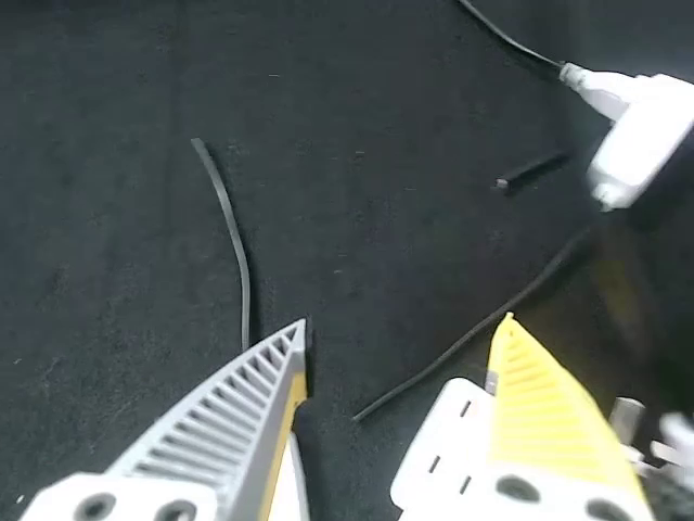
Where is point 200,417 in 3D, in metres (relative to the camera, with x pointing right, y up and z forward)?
(-0.025, -0.030, 0.092)

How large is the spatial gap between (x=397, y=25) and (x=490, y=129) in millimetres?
75

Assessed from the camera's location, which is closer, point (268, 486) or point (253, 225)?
point (268, 486)

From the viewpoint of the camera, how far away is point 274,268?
0.702 ft

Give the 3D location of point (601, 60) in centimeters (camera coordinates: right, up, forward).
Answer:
(12.7, 9.3, 23.7)

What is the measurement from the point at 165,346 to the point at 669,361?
0.658 feet

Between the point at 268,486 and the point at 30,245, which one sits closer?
the point at 268,486

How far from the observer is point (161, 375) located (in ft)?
0.662

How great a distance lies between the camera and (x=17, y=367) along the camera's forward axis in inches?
8.16

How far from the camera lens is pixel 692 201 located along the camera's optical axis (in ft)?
0.693

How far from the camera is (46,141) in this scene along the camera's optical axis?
0.244 meters

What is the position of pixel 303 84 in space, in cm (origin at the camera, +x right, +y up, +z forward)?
(-1.6, 8.5, 24.5)

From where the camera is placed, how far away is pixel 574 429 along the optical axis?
3.29 inches

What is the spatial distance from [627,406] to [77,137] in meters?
0.269

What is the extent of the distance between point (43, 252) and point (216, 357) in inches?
3.77

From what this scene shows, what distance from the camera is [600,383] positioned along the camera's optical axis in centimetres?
19.1

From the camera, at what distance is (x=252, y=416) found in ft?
0.305

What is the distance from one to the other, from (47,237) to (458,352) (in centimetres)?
18.9

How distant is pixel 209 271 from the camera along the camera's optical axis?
0.215 meters

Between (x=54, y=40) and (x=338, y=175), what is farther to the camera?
(x=54, y=40)

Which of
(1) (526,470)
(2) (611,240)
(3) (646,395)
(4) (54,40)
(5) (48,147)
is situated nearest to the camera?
(1) (526,470)

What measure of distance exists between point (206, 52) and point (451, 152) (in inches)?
5.34

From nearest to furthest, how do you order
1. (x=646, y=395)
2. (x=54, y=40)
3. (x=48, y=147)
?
(x=646, y=395), (x=48, y=147), (x=54, y=40)
